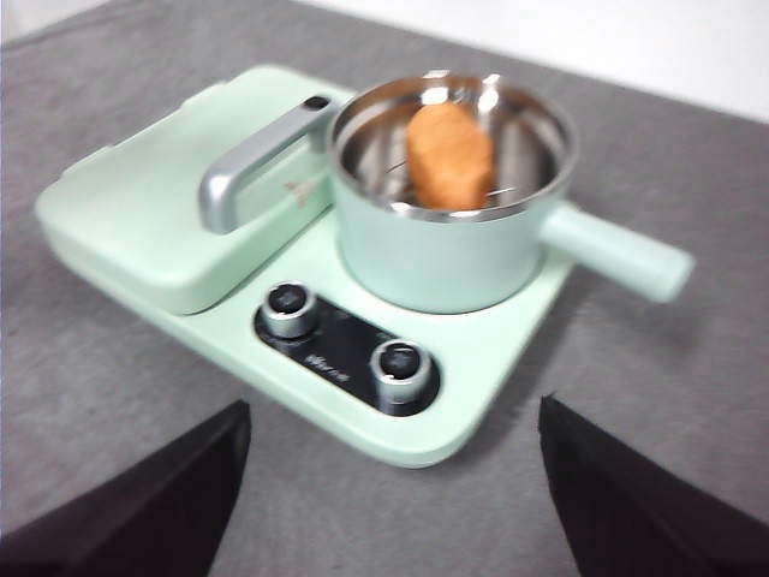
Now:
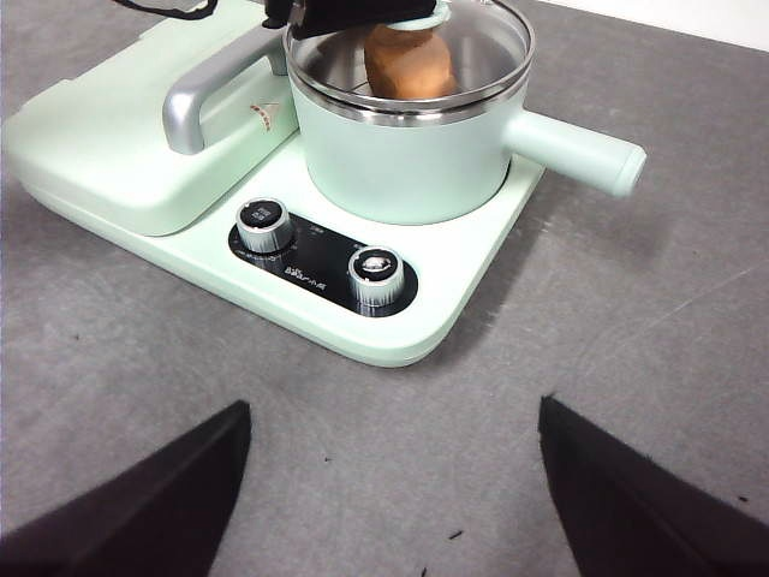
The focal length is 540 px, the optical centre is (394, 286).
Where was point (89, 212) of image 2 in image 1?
[117, 284]
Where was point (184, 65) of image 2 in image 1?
[222, 139]
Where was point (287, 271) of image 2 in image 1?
[309, 358]
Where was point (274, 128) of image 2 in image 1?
[307, 205]
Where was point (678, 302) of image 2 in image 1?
[719, 408]
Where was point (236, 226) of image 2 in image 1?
[261, 308]
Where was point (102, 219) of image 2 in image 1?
[129, 292]
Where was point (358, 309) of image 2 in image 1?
[379, 405]
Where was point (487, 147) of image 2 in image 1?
[522, 243]
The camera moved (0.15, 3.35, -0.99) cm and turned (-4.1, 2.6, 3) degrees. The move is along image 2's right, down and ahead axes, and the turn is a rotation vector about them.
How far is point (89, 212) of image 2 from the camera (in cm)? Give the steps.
Match in image 1: (117, 284)
Lens distortion: small
Without the rotation = (117, 284) rotated by (4.1, -2.6, -3) degrees = (84, 260)
Parallax in y = 260 - 212 = 48 px
Pixels from centre = 260 - 286 = -26 px
Depth = (focal length * move down - pixels from centre * move ahead) / parallax = (540 * 3.35 - (-26) * (-0.99)) / 48 = (1809 - 25.74) / 48 = 1783.26 / 48 = 37.2 cm
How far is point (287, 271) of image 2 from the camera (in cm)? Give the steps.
Match in image 1: (309, 358)
Lens distortion: small
Without the rotation = (309, 358) rotated by (4.1, -2.6, -3) degrees = (287, 324)
Parallax in y = 324 - 271 = 53 px
Pixels from centre = 324 - 286 = 38 px
Depth = (focal length * move down - pixels from centre * move ahead) / parallax = (540 * 3.35 - 38 * (-0.99)) / 53 = (1809 - (-37.62)) / 53 = 1846.62 / 53 = 34.8 cm
